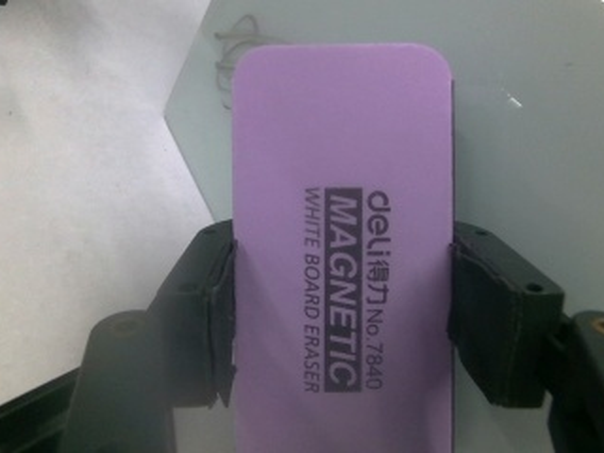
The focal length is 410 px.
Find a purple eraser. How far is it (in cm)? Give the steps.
Location: (344, 184)
Edges: (238, 249), (448, 249)
Apparent size = 448 − 238 = 210 px
Actual size ≈ 4.4 cm
Depth = focal length × actual size / apparent size = 410 × 4.4 / 210 = 8.6 cm
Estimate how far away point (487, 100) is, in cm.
10.6
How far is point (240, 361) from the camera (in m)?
0.09
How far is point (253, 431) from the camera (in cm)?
8.6
